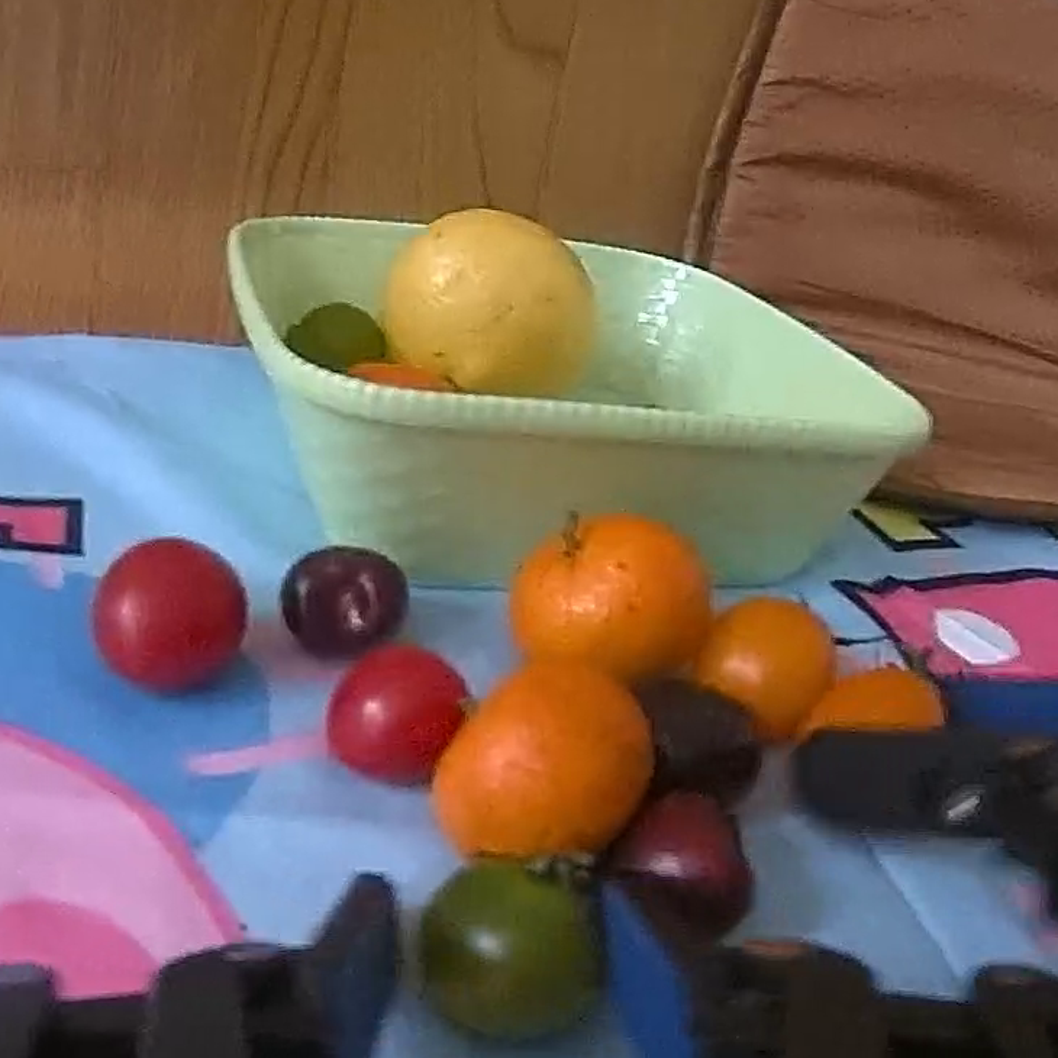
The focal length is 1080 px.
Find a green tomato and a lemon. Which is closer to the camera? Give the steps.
Green tomato: pixel (506, 947), depth ≈ 14.8 cm
Lemon: pixel (483, 299), depth ≈ 29.4 cm
Compare the depths: 14.8 < 29.4
Closer to the camera: green tomato
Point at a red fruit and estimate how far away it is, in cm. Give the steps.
Location: (168, 606)
Endpoints: (169, 538), (169, 692)
Apparent size = 692 - 538 = 154 px
Real size ≈ 2.9 cm
Depth = focal length * real size / apparent size = 1080 * 2.9 / 154 = 20.3 cm
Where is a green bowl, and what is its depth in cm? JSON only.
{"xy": [426, 489], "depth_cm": 22.8}
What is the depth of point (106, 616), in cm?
19.3
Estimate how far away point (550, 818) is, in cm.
16.4
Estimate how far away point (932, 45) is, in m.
0.40
